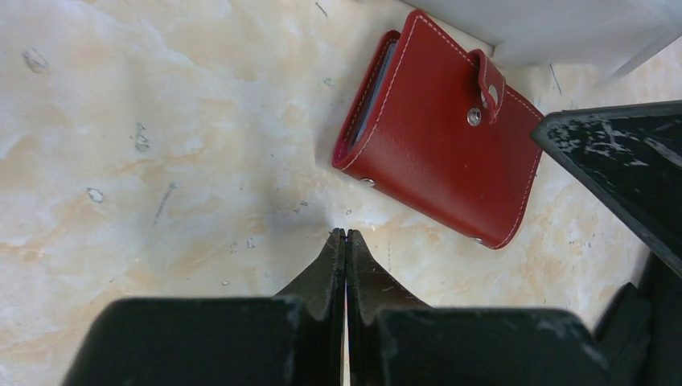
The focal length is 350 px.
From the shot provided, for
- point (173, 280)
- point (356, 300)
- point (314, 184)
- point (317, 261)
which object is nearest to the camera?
point (356, 300)

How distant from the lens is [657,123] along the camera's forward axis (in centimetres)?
11.4

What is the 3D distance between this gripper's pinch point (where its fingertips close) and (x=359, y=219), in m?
0.020

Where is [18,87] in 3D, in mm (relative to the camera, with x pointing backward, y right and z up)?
(-112, -107, 35)

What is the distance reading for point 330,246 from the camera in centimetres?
12.5

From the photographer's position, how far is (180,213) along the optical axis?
135mm

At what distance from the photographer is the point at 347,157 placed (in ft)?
0.467

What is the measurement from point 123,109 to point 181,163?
2.7 cm

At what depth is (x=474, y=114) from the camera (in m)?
0.164

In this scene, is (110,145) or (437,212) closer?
(110,145)

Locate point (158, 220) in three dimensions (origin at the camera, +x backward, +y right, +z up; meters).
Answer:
(-0.132, -0.072, -0.011)

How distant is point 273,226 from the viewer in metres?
0.150

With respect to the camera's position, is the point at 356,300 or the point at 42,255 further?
the point at 42,255

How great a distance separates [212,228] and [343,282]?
0.072 meters

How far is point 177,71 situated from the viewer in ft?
0.428

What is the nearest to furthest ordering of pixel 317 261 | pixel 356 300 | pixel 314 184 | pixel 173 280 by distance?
pixel 356 300 < pixel 317 261 < pixel 173 280 < pixel 314 184

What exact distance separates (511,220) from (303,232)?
0.358ft

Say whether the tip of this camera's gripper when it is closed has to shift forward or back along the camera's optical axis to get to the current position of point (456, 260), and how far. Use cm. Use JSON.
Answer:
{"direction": "forward", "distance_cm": 4.4}

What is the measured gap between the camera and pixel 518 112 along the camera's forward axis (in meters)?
0.177

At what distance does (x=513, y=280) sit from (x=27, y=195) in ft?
0.781

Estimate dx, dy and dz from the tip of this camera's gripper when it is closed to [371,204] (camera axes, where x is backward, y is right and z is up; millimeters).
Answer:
(-20, 12, 14)

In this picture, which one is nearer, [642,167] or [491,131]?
[642,167]

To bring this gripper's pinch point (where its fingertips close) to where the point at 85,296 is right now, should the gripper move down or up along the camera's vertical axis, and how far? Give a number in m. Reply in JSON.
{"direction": "down", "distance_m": 0.018}

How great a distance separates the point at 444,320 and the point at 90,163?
0.445ft

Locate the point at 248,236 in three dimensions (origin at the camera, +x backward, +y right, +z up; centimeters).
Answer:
(-14.6, -4.1, -1.8)

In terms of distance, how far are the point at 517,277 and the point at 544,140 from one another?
0.108m

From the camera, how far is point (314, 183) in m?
0.156
